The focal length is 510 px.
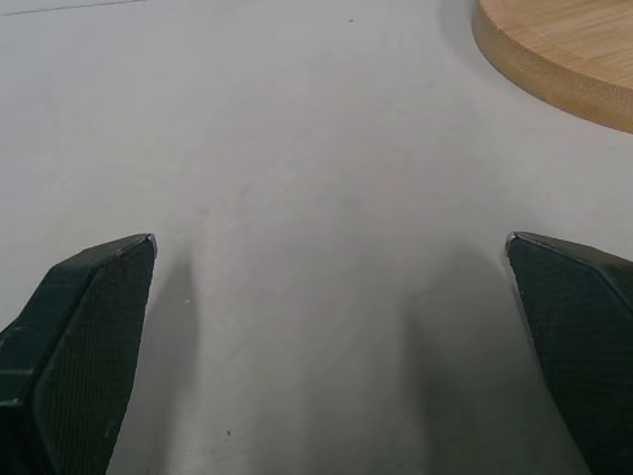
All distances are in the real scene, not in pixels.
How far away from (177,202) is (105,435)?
7.0 cm

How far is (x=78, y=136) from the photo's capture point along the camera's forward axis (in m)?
0.150

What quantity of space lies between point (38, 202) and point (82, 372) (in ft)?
0.279

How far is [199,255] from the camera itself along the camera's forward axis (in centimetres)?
11.9

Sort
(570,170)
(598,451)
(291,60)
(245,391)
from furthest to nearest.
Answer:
(291,60) → (570,170) → (245,391) → (598,451)

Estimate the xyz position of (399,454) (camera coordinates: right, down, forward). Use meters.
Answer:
(0.014, 0.037, 0.090)

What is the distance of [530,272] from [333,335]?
3.9 cm

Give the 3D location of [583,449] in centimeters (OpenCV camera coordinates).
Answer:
(3.9, 3.1, 7.7)

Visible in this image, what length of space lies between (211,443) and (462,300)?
0.057 m

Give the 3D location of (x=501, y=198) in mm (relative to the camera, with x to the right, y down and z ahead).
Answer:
(45, -10, 128)

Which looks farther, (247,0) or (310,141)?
(247,0)

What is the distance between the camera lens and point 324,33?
0.185 m

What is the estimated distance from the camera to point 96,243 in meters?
0.123

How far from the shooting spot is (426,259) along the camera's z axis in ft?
0.380

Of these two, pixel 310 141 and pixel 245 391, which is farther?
pixel 310 141

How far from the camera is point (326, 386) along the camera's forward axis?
98mm

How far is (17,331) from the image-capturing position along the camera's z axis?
6.2 cm

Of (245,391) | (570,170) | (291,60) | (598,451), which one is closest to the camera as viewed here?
(598,451)

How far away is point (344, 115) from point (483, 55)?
5.8 cm

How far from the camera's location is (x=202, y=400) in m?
0.096

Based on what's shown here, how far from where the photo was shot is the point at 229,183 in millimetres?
135

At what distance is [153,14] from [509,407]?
0.629 ft
